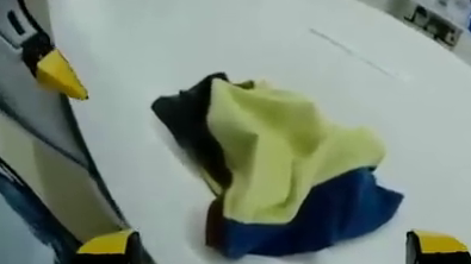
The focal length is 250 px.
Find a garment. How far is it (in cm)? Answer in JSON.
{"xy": [277, 165], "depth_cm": 24.1}
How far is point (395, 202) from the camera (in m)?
0.267
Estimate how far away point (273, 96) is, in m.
0.317
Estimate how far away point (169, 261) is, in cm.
19.9
